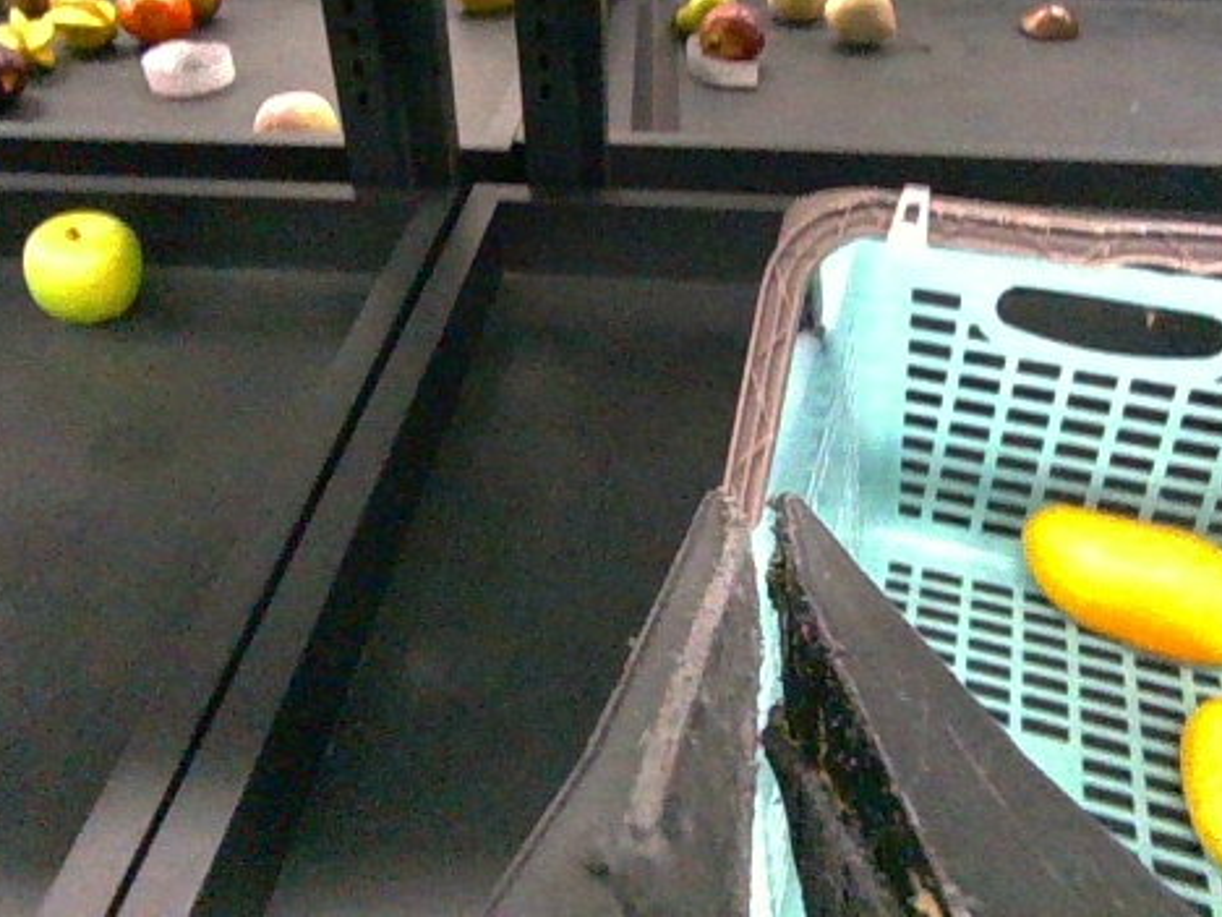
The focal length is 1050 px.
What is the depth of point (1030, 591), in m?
0.57
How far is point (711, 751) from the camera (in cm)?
7.3
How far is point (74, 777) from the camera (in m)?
0.50
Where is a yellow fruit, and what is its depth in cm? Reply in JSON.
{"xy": [1158, 589], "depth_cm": 51.1}
